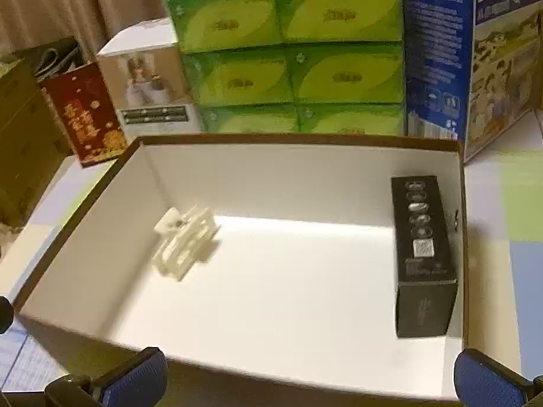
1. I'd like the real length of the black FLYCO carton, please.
About 145 mm.
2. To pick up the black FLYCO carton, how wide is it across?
About 43 mm.
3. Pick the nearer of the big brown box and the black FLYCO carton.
The black FLYCO carton.
